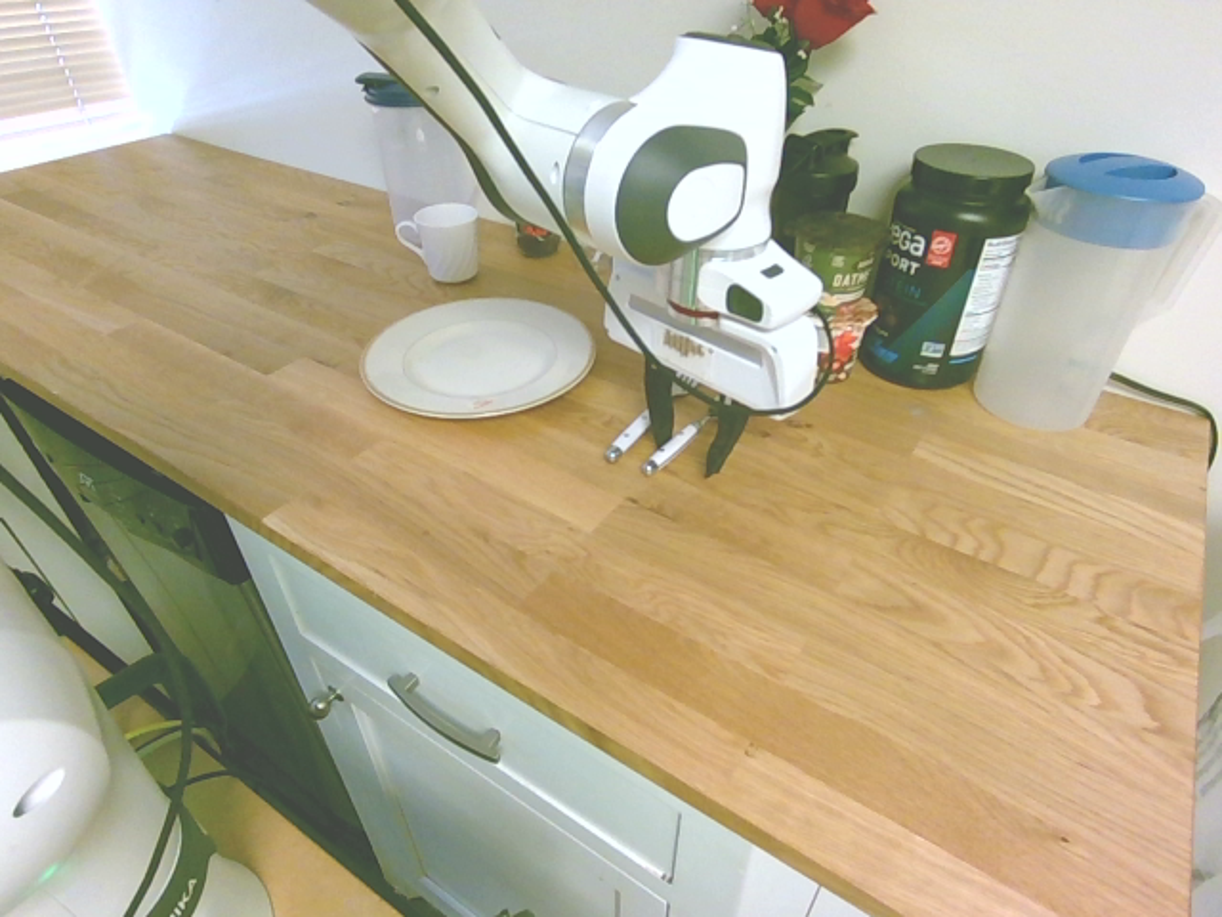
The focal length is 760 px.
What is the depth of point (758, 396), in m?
0.58
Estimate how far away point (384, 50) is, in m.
0.39
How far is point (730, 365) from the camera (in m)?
0.59
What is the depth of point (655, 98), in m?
0.45
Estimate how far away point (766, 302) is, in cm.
52.7
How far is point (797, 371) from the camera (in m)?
0.56
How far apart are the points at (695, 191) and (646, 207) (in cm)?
3.5
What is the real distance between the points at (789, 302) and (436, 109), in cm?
26.2
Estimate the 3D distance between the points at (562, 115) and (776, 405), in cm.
25.6
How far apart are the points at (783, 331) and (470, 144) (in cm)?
24.8
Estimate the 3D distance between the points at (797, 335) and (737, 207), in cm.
10.9
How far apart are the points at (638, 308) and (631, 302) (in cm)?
1.0
